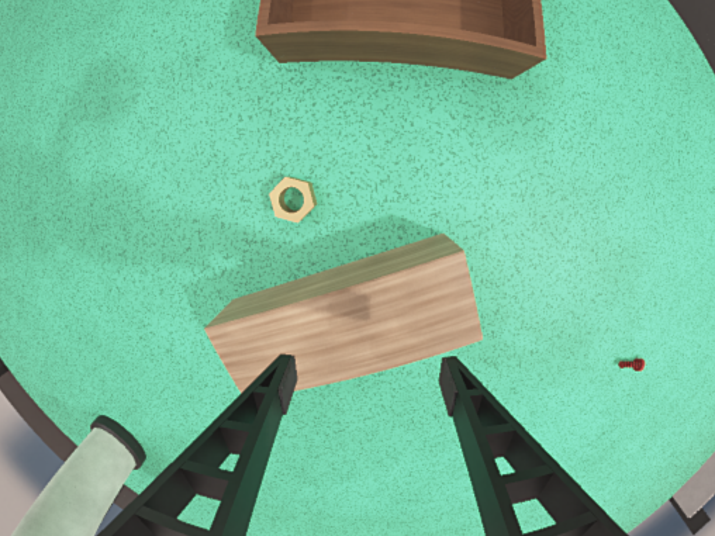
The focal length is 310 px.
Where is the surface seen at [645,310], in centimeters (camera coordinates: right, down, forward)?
(28.7, 4.8, 21.6)

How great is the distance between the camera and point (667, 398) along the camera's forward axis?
0.26 metres

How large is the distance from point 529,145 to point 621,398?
12.42 inches

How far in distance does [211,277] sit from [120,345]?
0.15m

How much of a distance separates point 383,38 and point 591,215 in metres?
0.20

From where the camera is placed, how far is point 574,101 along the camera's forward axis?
0.551ft

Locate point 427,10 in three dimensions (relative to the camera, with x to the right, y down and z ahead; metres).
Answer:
(0.045, -0.171, 0.154)

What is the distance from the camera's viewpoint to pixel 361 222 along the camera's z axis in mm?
203

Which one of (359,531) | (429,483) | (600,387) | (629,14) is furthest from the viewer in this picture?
(359,531)

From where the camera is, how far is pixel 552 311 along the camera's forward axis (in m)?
0.22

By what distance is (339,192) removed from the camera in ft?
0.65

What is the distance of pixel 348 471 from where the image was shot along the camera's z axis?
0.28 meters

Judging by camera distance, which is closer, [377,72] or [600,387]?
[377,72]

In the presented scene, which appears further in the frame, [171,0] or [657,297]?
[657,297]

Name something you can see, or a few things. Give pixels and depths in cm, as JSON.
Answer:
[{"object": "bolt", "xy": [635, 365], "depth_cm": 22.4}, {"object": "block", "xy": [353, 317], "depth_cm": 16.9}, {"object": "nut", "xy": [282, 204], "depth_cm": 19.3}]

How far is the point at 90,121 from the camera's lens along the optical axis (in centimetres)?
18.3

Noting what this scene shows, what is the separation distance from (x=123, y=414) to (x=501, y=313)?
432 millimetres

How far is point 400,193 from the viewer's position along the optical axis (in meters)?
0.20
